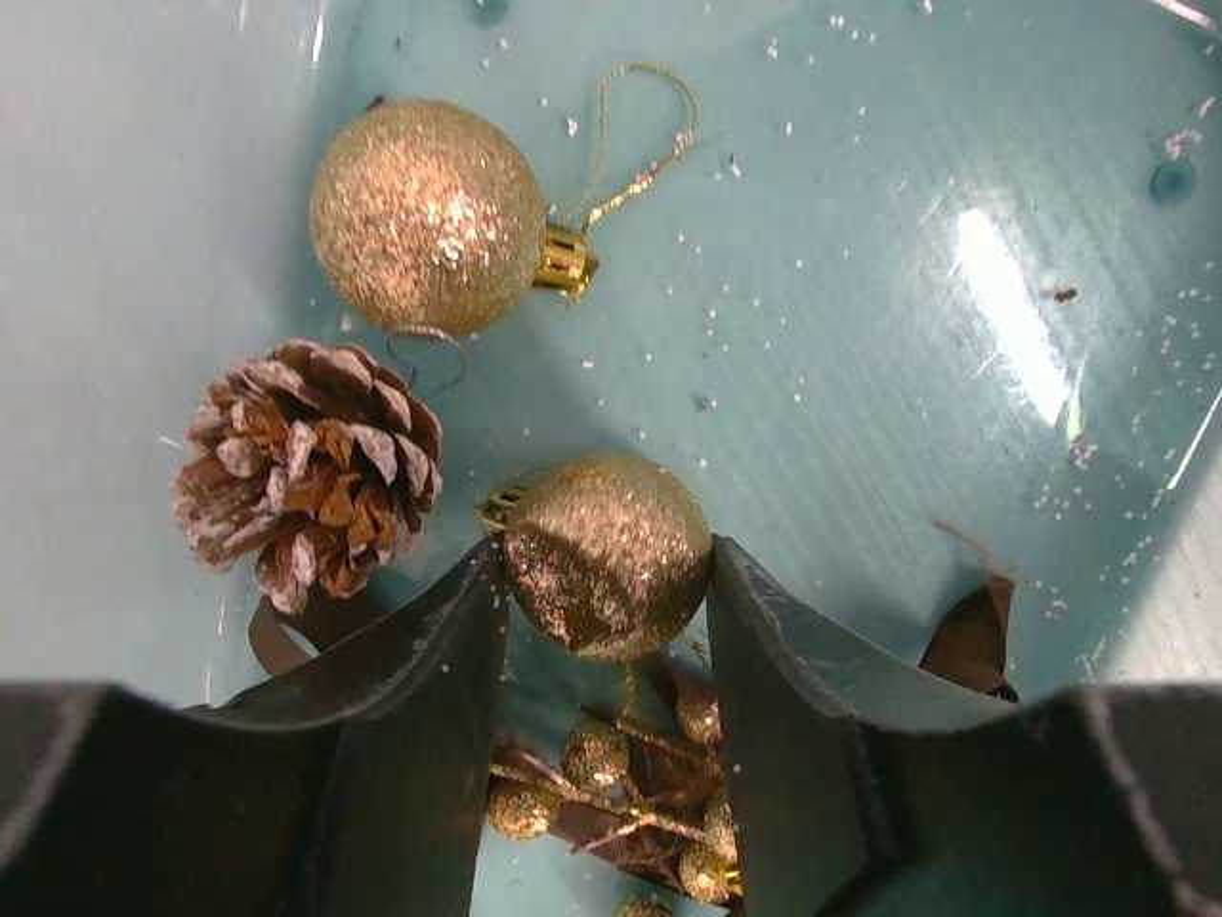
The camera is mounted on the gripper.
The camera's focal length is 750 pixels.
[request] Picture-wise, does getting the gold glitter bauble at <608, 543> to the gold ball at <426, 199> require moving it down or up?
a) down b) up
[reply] b)
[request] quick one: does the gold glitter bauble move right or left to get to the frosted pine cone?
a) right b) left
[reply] b)
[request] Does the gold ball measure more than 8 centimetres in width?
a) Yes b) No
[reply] b)
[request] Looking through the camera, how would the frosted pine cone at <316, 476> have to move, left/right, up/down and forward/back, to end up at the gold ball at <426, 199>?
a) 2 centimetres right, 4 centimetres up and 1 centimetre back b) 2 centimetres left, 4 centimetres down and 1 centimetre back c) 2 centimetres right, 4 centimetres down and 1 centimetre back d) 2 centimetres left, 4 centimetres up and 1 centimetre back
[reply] a)
